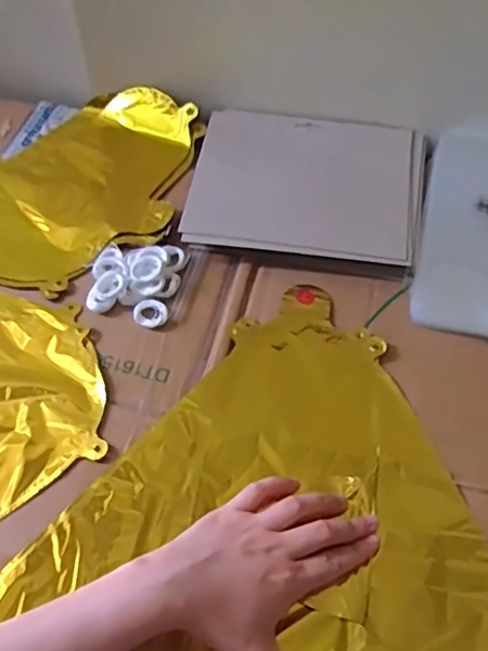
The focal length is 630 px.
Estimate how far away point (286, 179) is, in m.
0.56
